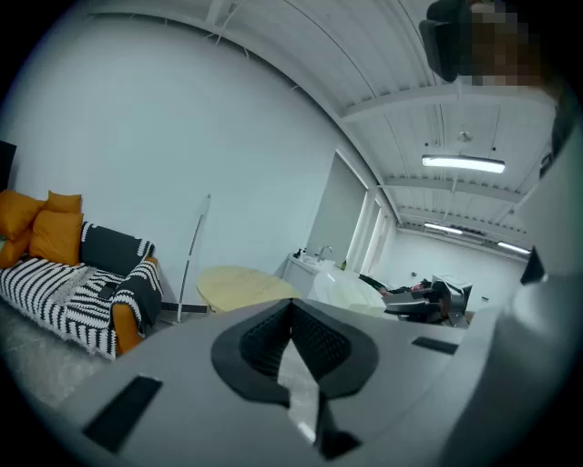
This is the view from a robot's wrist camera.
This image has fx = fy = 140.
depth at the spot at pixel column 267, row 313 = 0.3 ft
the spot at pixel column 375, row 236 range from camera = 11.6 ft
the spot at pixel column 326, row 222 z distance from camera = 7.0 ft
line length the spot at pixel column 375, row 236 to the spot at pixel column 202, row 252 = 13.1 ft
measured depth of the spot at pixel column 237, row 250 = 4.1 ft
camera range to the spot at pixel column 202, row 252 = 3.5 ft
